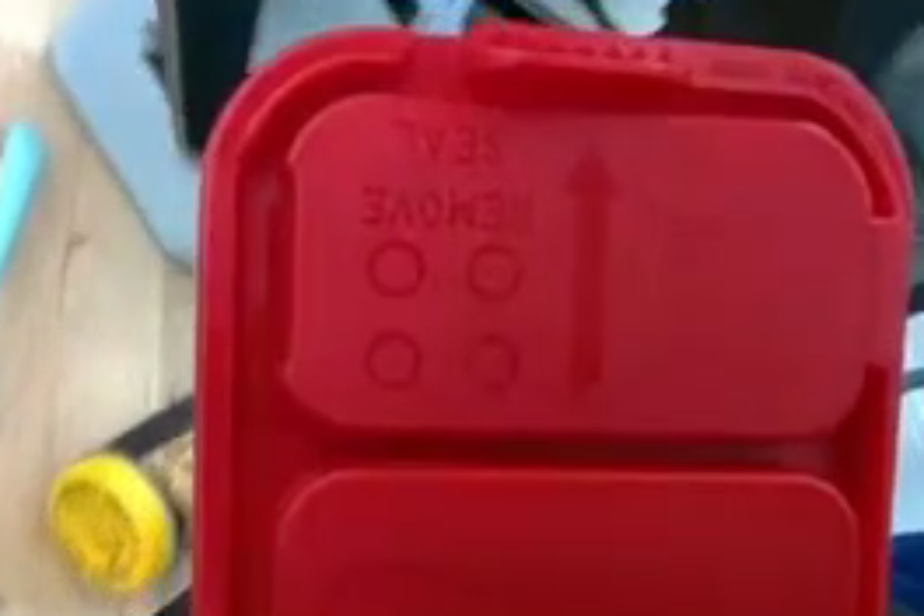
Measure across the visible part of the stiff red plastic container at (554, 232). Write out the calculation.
Actual span: about 4.4 cm
Opposite edges: (196, 523), (885, 535)
Span in pixels = sqrt((885 - 196)^2 + (535 - 523)^2) = 689 px
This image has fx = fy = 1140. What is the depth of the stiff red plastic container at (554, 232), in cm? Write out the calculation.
Depth = focal length * actual span / span in pixels = 1140 * 4.4 / 689 = 7.3 cm
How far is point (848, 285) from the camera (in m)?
0.07
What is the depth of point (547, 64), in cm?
6.9
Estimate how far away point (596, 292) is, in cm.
7.0
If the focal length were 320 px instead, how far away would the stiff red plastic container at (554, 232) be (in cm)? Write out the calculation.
Depth = focal length * actual span / span in pixels = 320 * 4.4 / 689 = 2.0 cm
